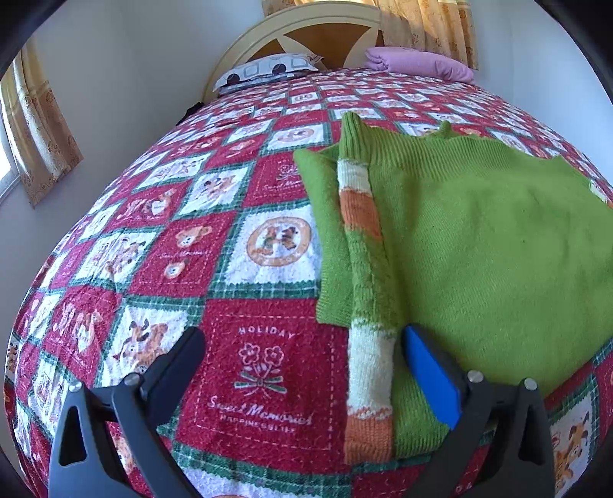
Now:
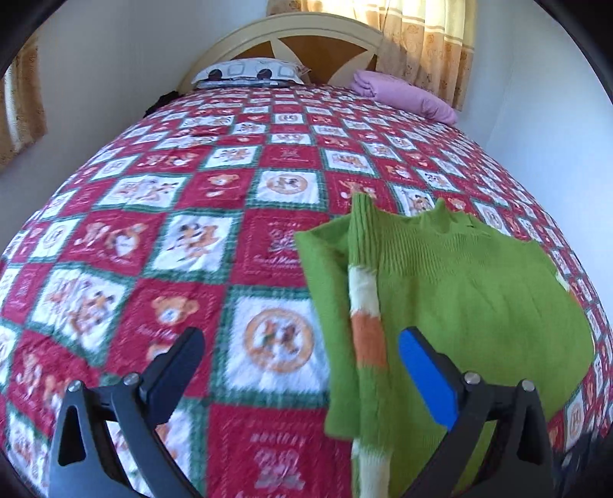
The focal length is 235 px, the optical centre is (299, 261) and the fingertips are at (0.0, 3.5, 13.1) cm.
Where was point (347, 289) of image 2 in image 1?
[336, 178]
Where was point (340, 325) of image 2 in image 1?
[328, 205]
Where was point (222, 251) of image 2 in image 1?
[237, 189]
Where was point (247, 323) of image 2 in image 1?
[252, 232]
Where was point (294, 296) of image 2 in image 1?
[296, 205]
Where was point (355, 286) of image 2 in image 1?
[342, 172]
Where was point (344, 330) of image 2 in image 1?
[333, 209]
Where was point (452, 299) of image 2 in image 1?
[460, 190]
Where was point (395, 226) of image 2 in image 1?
[389, 135]
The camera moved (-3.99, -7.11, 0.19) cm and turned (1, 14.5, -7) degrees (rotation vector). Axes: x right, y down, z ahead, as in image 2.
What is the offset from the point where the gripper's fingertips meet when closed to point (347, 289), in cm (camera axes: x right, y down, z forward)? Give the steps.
In image 1: (336, 178)
Lens distortion: small
Corrected for the turn = (336, 178) rotated by (-1, -14.5, 7) degrees = (286, 185)
Shift in y = 185 − 289 = -104 px
Pixels from centre = 185 − 261 = -76 px
Depth = (focal length × move down − pixels from centre × move ahead) / shift = (235 × (-7.11) − (-76) × 0.19) / (-104) = (-1670.85 − (-14.44)) / (-104) = -1656.41 / (-104) = 15.9 cm
Right of the camera ≈ 3.4 cm
Down from the camera ≈ 2.0 cm
From the fingertips = (right, down, depth) − fingertips = (3.4, 2.0, 15.9) − (0.0, 3.5, 13.1) = (3.4, -1.5, 2.8) cm
Between the fingers? no
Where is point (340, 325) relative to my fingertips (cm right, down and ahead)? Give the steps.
In image 1: (328, 205)
Lens distortion: small
Corrected for the turn = (328, 205) rotated by (-1, -14.5, 7) degrees = (275, 210)
Shift in y = 210 − 325 = -115 px
Pixels from centre = 210 − 261 = -51 px
Depth = (focal length × move down − pixels from centre × move ahead) / shift = (235 × (-7.11) − (-51) × 0.19) / (-115) = (-1670.85 − (-9.69)) / (-115) = -1661.16 / (-115) = 14.4 cm
Right of the camera ≈ 2.6 cm
Down from the camera ≈ 4.1 cm
From the fingertips = (right, down, depth) − fingertips = (2.6, 4.1, 14.4) − (0.0, 3.5, 13.1) = (2.6, 0.6, 1.3) cm
Between the fingers? maybe
